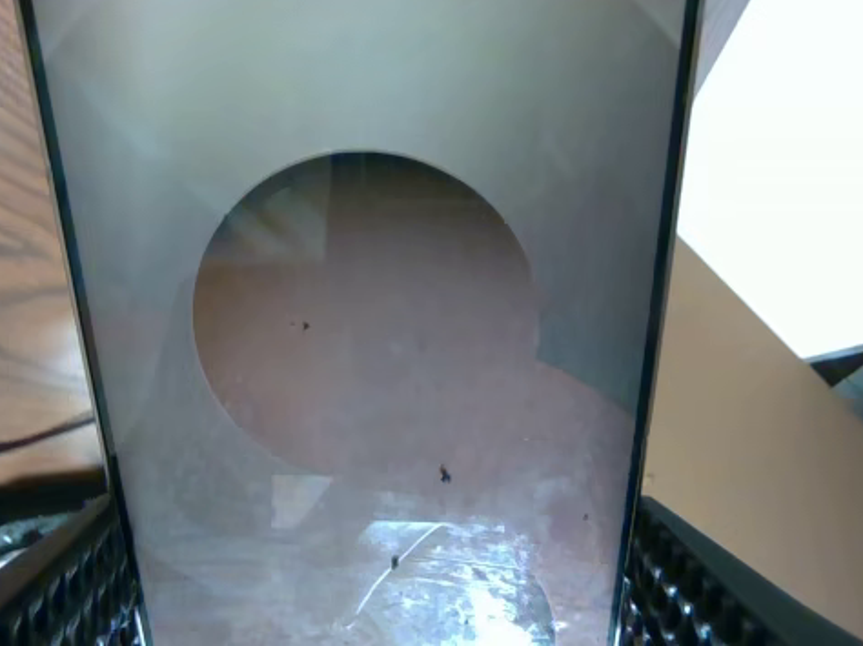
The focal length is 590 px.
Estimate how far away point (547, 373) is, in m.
0.08
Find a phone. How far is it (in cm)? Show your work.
Pixel: (365, 170)
Edges: (79, 317), (659, 317)
Span in pixels = 659 − 79 = 580 px
Physical span ≈ 7.5 cm
Depth = focal length × physical span ÷ span in pixels = 590 × 7.5 ÷ 580 = 7.6 cm
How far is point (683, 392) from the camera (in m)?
0.90
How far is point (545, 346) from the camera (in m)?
0.08
